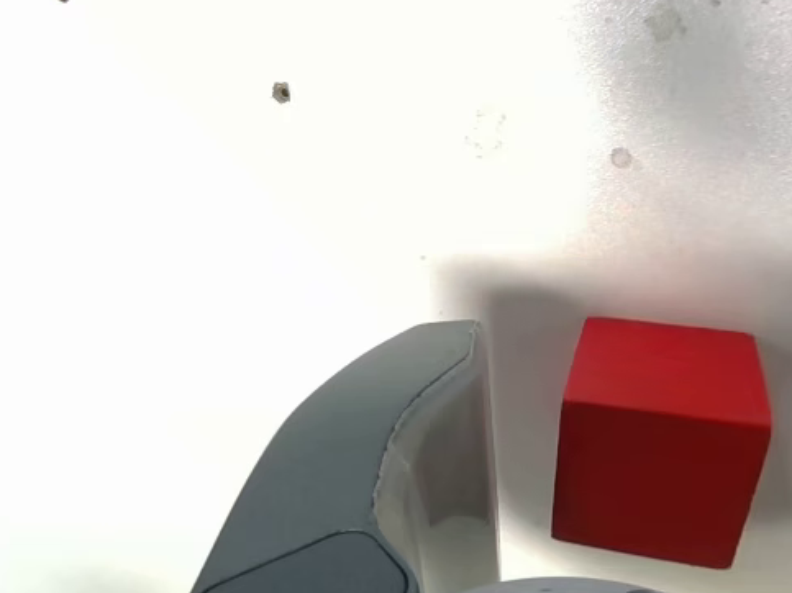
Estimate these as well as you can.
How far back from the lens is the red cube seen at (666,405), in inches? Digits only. 4.8
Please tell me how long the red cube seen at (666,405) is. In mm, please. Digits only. 54
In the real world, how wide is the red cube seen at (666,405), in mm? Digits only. 38
